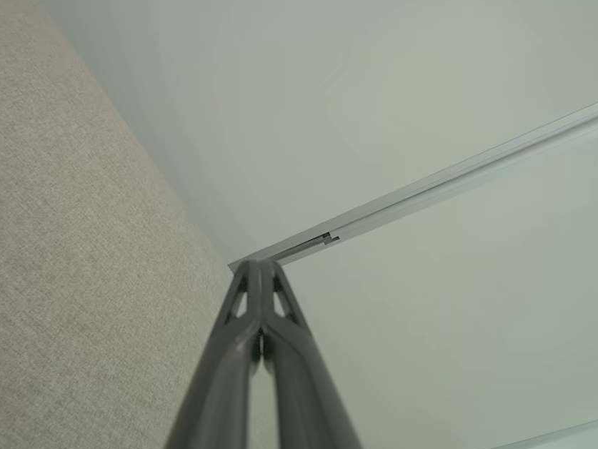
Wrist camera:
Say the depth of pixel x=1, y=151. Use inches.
It's 7.1 inches away.
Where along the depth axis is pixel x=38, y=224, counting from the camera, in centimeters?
18.6 centimeters or so.
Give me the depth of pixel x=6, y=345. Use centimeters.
About 14.6 centimeters from the camera.
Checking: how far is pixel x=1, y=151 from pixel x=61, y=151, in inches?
It's about 1.9 inches.
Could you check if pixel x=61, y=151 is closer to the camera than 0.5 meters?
yes
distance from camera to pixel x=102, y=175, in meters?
Pixel x=102, y=175 sits about 0.259 meters away.
